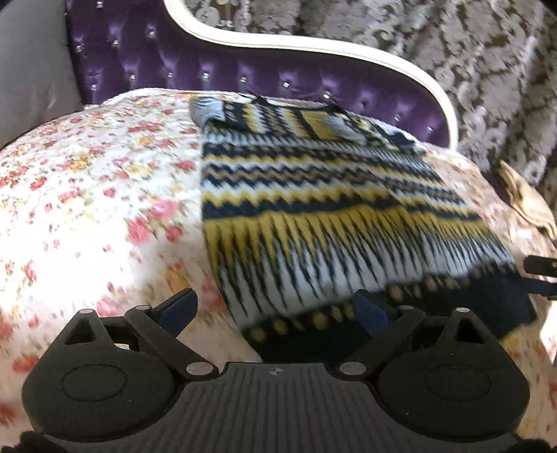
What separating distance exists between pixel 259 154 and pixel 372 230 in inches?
6.12

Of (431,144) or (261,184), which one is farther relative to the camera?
(431,144)

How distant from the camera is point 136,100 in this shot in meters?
0.43

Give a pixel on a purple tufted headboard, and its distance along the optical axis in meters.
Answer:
(244, 77), 0.505 meters

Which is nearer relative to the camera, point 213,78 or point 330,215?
point 330,215

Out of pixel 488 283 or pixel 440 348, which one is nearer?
pixel 440 348

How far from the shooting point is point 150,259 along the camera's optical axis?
183 millimetres

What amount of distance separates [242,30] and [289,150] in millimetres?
446

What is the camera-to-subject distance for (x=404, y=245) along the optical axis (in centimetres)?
21.6

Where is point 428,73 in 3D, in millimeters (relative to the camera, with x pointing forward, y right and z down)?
(485, 392, -411)

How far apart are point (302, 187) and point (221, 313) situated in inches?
5.63

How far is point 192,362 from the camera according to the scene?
0.208 ft

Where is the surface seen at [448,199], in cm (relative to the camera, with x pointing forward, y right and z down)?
(32.2, 25.8, -5.2)

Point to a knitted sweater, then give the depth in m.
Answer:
(313, 195), 0.245 m

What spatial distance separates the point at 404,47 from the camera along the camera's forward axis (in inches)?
18.87

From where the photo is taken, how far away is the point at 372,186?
10.98 inches

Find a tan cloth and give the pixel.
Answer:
(526, 195)

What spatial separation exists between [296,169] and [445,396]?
26.1cm

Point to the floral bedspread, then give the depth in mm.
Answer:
(97,181), 218 mm

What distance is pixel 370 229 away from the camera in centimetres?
22.2

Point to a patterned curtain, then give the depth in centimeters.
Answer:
[453,52], 41.9 centimeters

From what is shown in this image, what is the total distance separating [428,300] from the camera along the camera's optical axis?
18.5 cm
